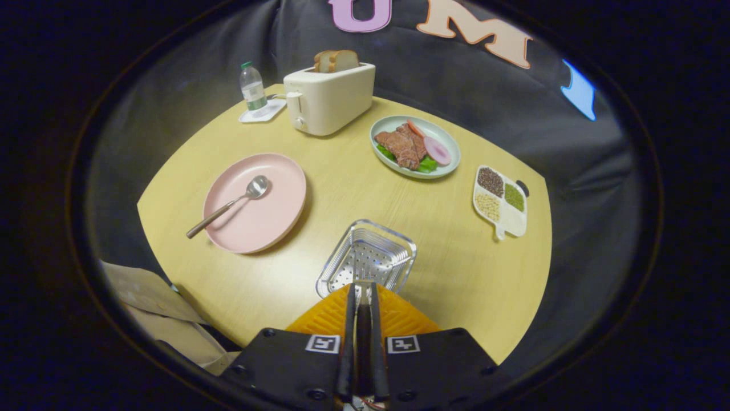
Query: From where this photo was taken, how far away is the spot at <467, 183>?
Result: 0.361 metres
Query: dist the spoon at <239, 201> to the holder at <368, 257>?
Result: 0.271 metres
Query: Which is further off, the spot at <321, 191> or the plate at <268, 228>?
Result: the spot at <321, 191>
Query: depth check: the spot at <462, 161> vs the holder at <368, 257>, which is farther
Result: the spot at <462, 161>
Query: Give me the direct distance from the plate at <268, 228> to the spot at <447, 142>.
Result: 0.437 metres
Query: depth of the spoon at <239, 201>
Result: 0.300 metres
